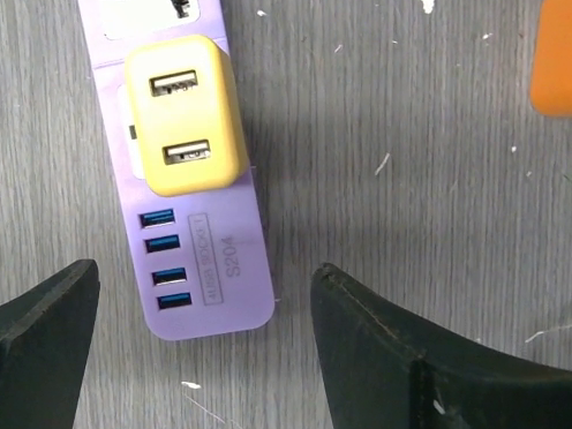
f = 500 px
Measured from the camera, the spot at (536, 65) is 20.3 cm away.
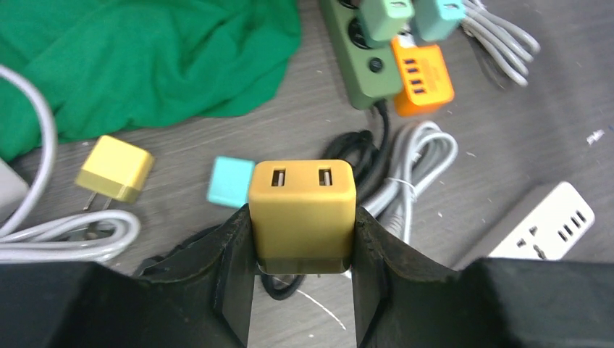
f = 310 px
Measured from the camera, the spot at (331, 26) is 31.6 cm away.
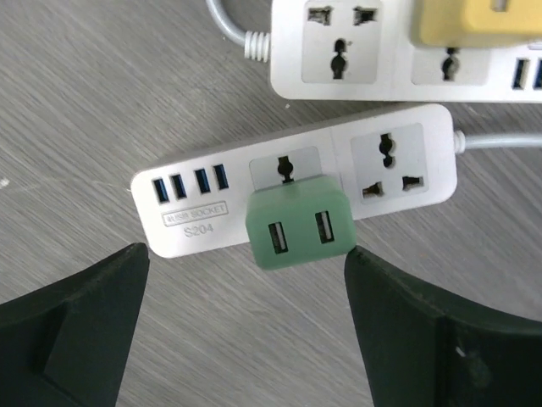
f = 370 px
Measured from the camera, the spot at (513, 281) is 23.5 cm away.
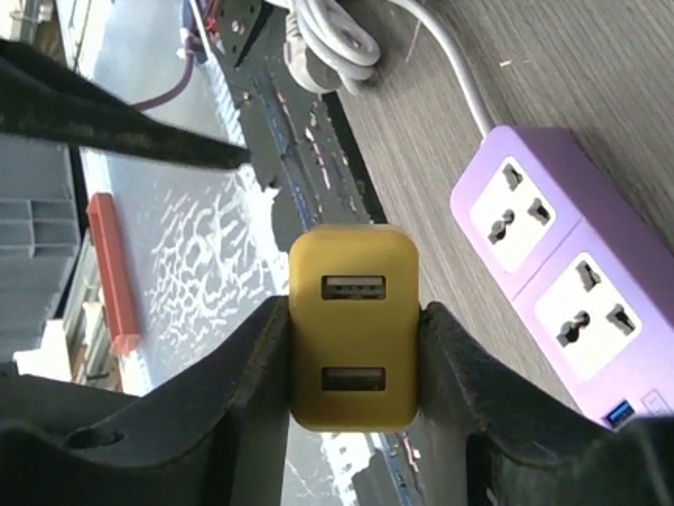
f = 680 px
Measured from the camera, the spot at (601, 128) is 25.3 cm away.
